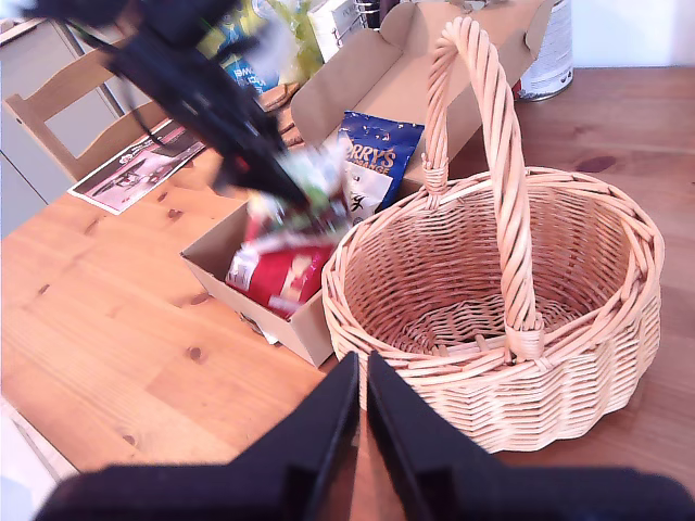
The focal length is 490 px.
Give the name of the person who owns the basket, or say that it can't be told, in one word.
Unknown
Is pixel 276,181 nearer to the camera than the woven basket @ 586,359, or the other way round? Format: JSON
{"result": "woven basket @ 586,359"}
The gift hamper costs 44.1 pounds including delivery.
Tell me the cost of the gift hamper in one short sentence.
The gift hamper costs 44.1 pounds.
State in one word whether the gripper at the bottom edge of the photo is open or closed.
Closed
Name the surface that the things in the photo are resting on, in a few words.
A wooden table
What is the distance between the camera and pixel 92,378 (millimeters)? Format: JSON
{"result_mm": 523}
